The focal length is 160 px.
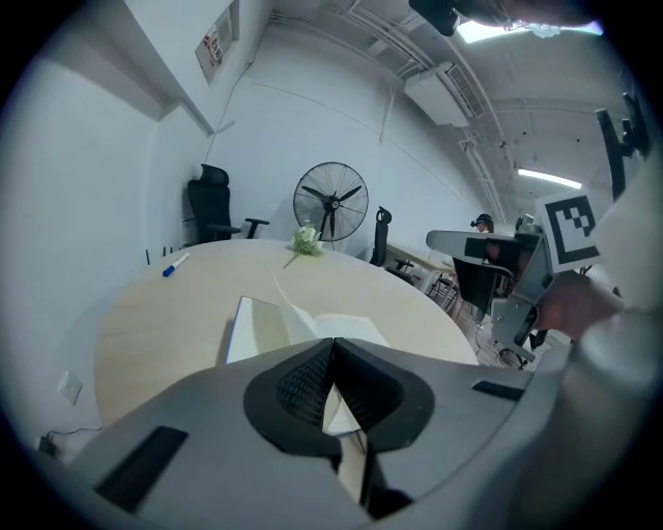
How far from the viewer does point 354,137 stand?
5.322ft

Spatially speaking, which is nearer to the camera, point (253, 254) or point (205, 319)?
point (205, 319)

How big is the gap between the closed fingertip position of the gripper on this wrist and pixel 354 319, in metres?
0.278

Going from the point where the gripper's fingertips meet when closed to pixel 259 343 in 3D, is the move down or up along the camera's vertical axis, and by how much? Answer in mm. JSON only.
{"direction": "down", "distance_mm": 85}

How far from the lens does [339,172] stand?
140.6 centimetres

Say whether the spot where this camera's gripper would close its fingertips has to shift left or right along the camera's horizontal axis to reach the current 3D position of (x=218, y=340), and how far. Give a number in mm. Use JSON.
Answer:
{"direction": "left", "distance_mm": 197}

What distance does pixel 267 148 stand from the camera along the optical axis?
52.18 inches

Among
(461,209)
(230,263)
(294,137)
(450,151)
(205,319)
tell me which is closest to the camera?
(205,319)

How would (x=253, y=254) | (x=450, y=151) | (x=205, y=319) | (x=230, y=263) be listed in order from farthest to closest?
(x=450, y=151)
(x=253, y=254)
(x=230, y=263)
(x=205, y=319)

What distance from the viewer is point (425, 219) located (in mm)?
2689

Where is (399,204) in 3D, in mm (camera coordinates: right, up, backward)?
(1088, 913, -2307)

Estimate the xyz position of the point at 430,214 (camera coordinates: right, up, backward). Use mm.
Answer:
(1937, 911, -2695)

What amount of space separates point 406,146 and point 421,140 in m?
0.408

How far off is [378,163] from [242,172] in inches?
66.96

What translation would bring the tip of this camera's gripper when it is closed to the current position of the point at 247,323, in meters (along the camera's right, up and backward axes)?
(-0.167, -0.064, -0.151)

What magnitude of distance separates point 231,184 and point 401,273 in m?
1.921

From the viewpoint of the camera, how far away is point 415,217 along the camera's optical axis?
2569 mm

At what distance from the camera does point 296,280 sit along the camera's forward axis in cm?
48.6

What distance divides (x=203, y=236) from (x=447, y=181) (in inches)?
156.94

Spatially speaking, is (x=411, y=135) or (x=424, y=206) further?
(x=424, y=206)

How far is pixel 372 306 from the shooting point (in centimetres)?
44.8

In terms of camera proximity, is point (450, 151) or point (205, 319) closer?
point (205, 319)

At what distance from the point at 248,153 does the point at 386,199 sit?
1.898 metres

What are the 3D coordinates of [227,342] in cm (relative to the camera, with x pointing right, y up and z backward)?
(-17.3, -13.5, -21.4)

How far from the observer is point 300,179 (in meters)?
1.309

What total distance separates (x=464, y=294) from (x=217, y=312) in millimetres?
416

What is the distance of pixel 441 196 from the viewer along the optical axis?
8.674 ft
